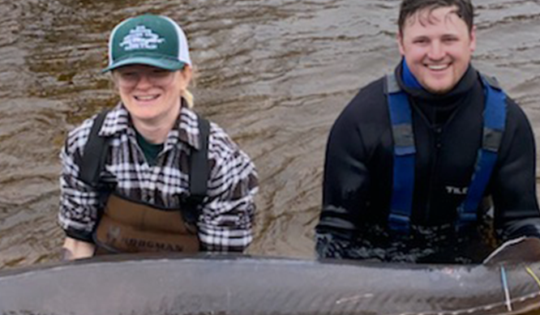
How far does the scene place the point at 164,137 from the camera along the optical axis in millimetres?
4014

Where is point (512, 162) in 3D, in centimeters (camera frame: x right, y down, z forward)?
(119, 2, 431)

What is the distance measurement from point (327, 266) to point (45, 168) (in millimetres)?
2667

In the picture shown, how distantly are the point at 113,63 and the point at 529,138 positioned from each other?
6.69 feet

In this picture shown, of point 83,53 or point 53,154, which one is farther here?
point 83,53

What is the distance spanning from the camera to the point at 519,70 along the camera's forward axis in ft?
24.8

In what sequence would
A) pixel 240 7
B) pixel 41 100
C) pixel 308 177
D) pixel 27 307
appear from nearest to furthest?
pixel 27 307, pixel 308 177, pixel 41 100, pixel 240 7

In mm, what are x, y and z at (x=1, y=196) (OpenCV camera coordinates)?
(-1684, 246, 5640)

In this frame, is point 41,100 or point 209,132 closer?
point 209,132

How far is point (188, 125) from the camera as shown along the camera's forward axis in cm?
401

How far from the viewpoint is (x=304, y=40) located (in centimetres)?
826

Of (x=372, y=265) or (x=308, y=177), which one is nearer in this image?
(x=372, y=265)

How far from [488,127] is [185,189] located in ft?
4.86

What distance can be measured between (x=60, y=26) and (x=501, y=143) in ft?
18.2

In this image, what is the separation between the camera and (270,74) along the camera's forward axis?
24.6 feet

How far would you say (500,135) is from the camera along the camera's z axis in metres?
4.26

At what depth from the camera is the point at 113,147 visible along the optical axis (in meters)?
4.09

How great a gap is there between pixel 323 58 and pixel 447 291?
415 cm

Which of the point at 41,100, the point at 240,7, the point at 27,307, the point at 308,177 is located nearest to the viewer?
the point at 27,307

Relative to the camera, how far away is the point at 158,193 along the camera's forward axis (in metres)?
4.18

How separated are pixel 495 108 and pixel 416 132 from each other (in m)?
0.40

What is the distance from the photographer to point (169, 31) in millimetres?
3802

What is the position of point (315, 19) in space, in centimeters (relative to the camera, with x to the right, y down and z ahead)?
(45, -137, 882)
